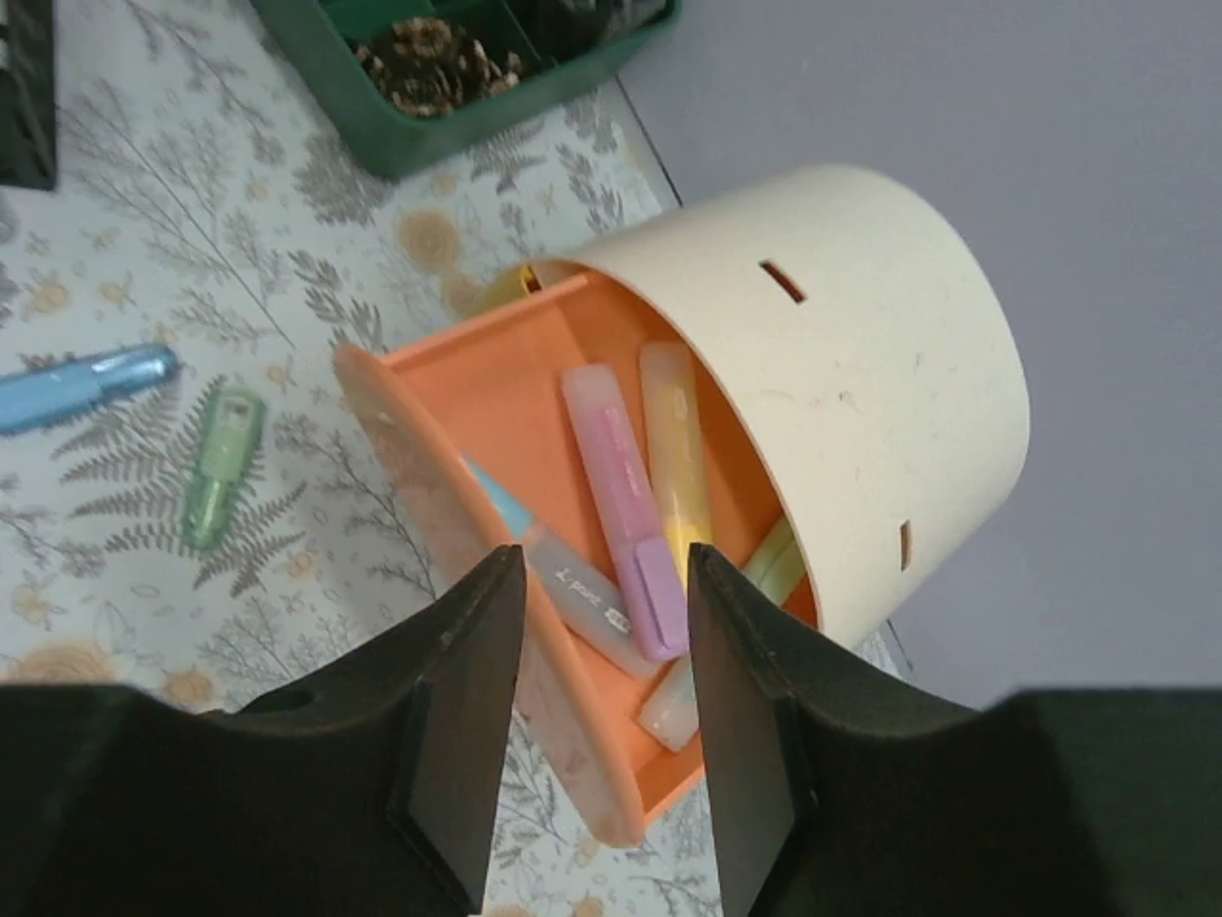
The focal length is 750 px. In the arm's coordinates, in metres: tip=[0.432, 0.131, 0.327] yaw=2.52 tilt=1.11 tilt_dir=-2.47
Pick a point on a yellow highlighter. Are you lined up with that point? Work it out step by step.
Yellow highlighter: at (669, 373)
Where the gripper would land if lowered straight down: (343, 581)
Offset right in the image ≈ 0.095 m
Offset up in the image ≈ 0.084 m
Image right, in the arm's axes = (cos(yaw), sin(yaw)) = (cos(2.52), sin(2.52)) = (-0.813, 0.582)
Image up, in the arm's axes = (-sin(yaw), cos(yaw)) = (-0.582, -0.813)
Move = offset right × image right + offset up × image up = 0.095 × (-0.813, 0.582) + 0.084 × (-0.582, -0.813) = (-0.126, -0.013) m
Goal = tip + move = (0.432, 0.131) + (-0.126, -0.013) = (0.306, 0.118) m
Distance to move = √((-0.126)² + (-0.013)²) = 0.127 m
Lined up (within 0.02 m)? 0.127 ≥ 0.02, so no
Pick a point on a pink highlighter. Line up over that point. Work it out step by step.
Pink highlighter: at (642, 558)
Where the gripper would land if lowered straight down: (343, 581)
Offset right in the image ≈ 0.074 m
Offset up in the image ≈ 0.007 m
Image right, in the arm's axes = (cos(yaw), sin(yaw)) = (cos(2.52), sin(2.52)) = (-0.813, 0.582)
Image up, in the arm's axes = (-sin(yaw), cos(yaw)) = (-0.582, -0.813)
Move = offset right × image right + offset up × image up = 0.074 × (-0.813, 0.582) + 0.007 × (-0.582, -0.813) = (-0.064, 0.037) m
Goal = tip + move = (0.432, 0.131) + (-0.064, 0.037) = (0.368, 0.168) m
Distance to move = √((-0.064)² + 0.037²) = 0.074 m
Lined up before moving (within 0.02 m)? 0.074 ≥ 0.02, so no
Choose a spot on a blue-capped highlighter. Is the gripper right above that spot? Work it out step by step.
Blue-capped highlighter: at (44, 396)
Where the gripper would land if lowered straight down: (343, 581)
Offset right in the image ≈ -0.146 m
Offset up in the image ≈ 0.086 m
Image right, in the arm's axes = (cos(yaw), sin(yaw)) = (cos(2.52), sin(2.52)) = (-0.813, 0.582)
Image up, in the arm's axes = (-sin(yaw), cos(yaw)) = (-0.582, -0.813)
Move = offset right × image right + offset up × image up = -0.146 × (-0.813, 0.582) + 0.086 × (-0.582, -0.813) = (0.069, -0.155) m
Goal = tip + move = (0.432, 0.131) + (0.069, -0.155) = (0.501, -0.024) m
Distance to move = √(0.069² + (-0.155)²) = 0.170 m
Lined up (within 0.02 m)? 0.170 ≥ 0.02, so no
